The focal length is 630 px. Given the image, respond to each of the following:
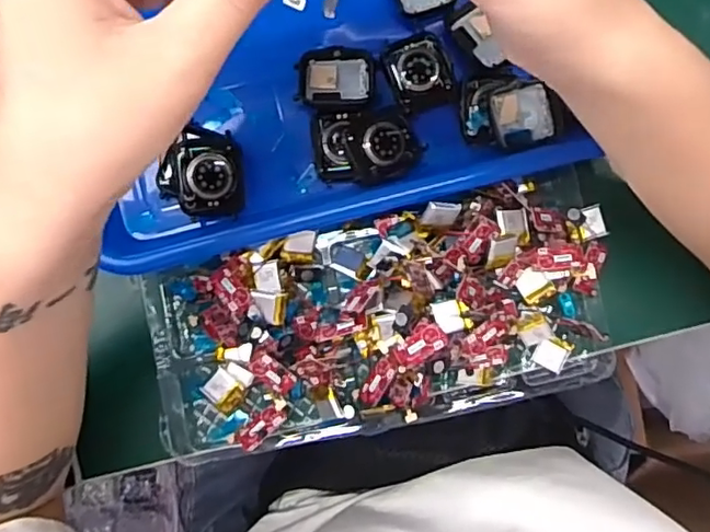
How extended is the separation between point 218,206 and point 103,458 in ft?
0.562

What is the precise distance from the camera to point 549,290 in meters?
0.362

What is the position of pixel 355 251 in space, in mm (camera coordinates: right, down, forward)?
(1, -9, 377)

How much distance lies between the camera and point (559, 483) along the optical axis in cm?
34.5

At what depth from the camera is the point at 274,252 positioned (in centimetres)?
35.9

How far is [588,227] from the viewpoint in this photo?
14.27 inches

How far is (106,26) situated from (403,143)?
200 millimetres

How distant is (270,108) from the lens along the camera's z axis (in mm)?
365

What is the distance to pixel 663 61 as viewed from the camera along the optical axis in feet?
0.734

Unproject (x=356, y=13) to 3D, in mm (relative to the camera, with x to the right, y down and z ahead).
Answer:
(1, -143, 357)

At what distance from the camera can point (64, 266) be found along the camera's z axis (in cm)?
22.1

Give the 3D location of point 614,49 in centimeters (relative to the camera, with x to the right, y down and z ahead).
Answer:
(8.9, -7.4, 21.3)

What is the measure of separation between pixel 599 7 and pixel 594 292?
200 millimetres

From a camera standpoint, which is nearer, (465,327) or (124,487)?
(465,327)

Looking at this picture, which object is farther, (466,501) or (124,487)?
(124,487)

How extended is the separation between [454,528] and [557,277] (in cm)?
15.6

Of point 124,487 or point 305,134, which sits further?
point 124,487

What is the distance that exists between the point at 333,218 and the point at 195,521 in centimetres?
36.7

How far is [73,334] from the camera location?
26.7cm

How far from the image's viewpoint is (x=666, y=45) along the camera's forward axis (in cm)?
22.2

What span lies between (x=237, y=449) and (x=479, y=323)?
0.155 metres
